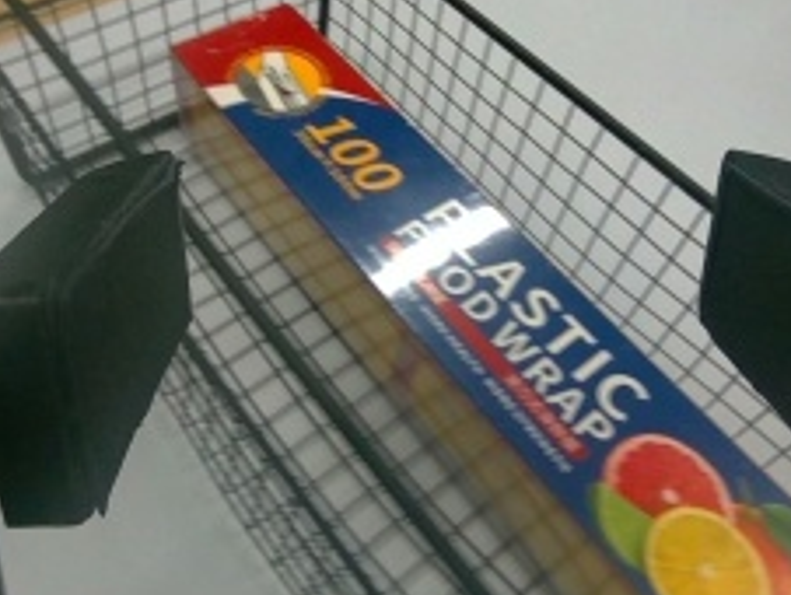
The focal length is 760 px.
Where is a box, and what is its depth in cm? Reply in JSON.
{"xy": [666, 533], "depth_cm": 18.7}
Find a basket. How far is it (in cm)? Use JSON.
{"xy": [397, 561], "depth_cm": 23.1}
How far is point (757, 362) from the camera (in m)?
0.093
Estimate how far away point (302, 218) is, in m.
0.244
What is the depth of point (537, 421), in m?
0.202
